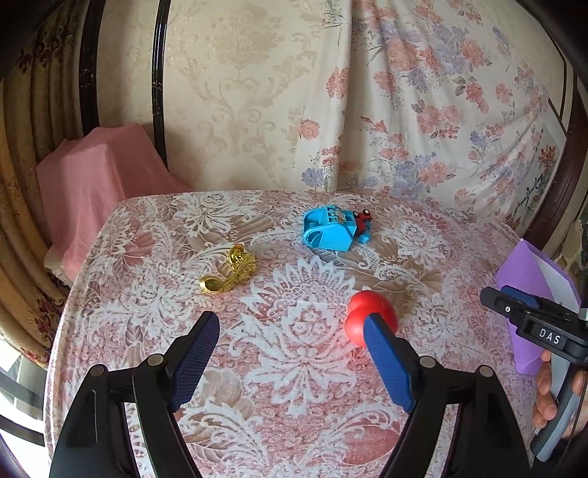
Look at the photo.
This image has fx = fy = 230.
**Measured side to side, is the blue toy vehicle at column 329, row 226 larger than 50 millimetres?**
Yes

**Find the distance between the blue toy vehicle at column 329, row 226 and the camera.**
Approx. 0.322 metres

